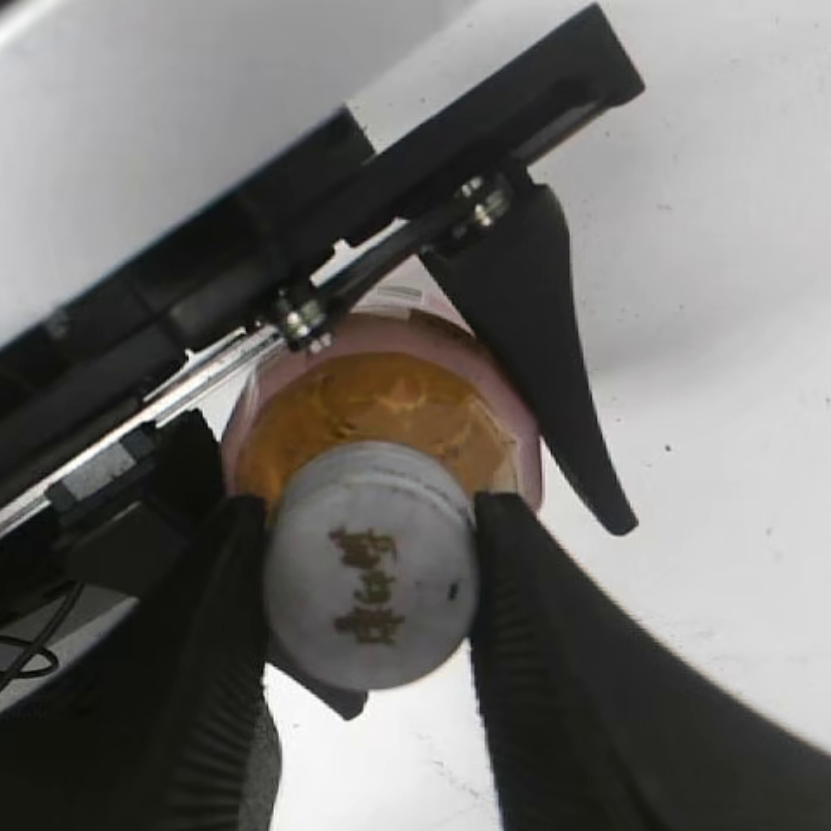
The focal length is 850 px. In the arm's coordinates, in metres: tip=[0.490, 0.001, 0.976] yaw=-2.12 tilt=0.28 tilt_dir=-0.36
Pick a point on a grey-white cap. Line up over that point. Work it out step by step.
Grey-white cap: pixel (371, 563)
Going straight down, the gripper lands at: (374, 562)
Offset right in the picture ≈ 0.000 m
Offset up in the picture ≈ 0.004 m
Picture right, in the arm's axes = (cos(yaw), sin(yaw)) = (cos(-2.12), sin(-2.12)) = (-0.522, -0.853)
Picture up, in the arm's axes = (-sin(yaw), cos(yaw)) = (0.853, -0.522)
Move = offset right · picture right + offset up · picture up = 0.000 · (-0.522, -0.853) + 0.004 · (0.853, -0.522) = (0.003, -0.002) m
New position = tip + move = (0.490, 0.001) + (0.003, -0.002) = (0.493, -0.001) m
Distance to move = √(0.003² + (-0.002)²) = 0.004 m
Lined up already (within 0.02 m)? 0.004 < 0.02, so yes
